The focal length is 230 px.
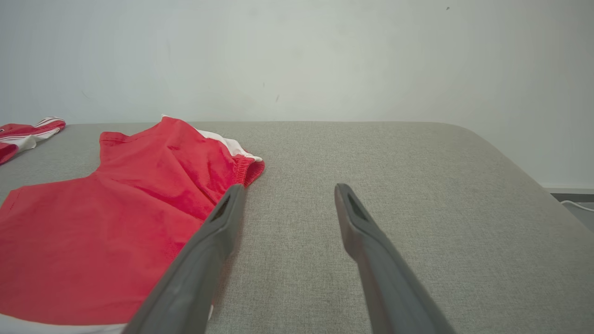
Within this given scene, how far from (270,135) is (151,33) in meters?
0.420

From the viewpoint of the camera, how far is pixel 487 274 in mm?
190

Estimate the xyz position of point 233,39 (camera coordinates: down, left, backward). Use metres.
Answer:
(-0.294, 0.145, -0.523)

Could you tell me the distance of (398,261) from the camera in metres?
0.066

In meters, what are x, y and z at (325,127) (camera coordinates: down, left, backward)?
(-0.074, -0.057, -0.437)

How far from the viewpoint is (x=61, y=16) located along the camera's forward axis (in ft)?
1.689

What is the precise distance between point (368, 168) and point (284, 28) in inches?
15.24

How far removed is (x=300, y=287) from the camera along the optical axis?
191 millimetres

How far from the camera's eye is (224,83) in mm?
582

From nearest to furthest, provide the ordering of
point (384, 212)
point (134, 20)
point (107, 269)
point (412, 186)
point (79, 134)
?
point (107, 269)
point (384, 212)
point (412, 186)
point (79, 134)
point (134, 20)

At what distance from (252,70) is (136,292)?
1.680 feet

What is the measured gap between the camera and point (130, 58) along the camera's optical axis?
562 mm

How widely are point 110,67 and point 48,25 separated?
6.95 inches

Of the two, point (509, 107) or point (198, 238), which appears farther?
point (509, 107)

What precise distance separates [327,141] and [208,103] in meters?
0.395

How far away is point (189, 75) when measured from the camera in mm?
576

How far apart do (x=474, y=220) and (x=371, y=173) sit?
0.123 m

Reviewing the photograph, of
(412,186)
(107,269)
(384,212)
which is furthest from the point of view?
(412,186)

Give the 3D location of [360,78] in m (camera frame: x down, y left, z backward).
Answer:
(-0.214, -0.158, -0.552)

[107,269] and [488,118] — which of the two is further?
[488,118]

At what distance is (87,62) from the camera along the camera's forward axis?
574 mm

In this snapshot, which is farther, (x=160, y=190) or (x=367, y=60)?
(x=367, y=60)

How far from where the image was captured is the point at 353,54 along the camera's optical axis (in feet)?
1.715
